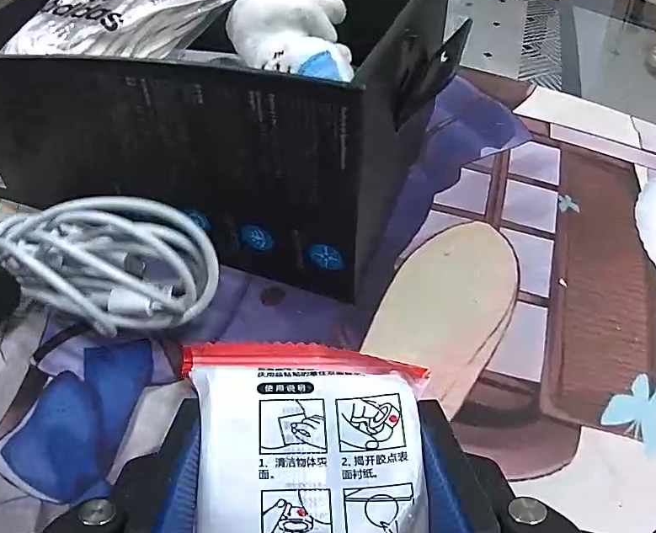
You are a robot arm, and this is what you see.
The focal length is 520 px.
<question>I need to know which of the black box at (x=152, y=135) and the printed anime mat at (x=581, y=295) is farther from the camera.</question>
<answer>The farther one is the printed anime mat.</answer>
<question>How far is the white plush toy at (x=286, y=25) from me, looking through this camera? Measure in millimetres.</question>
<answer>Close to 158 millimetres.</answer>
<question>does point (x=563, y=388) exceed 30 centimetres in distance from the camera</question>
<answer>nope</answer>
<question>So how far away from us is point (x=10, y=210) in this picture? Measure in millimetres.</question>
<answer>Point (x=10, y=210) sits about 191 millimetres away.</answer>
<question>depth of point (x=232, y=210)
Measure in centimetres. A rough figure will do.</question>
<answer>Approximately 15 centimetres.</answer>
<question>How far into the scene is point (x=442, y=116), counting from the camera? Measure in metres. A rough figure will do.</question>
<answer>0.23 metres.</answer>
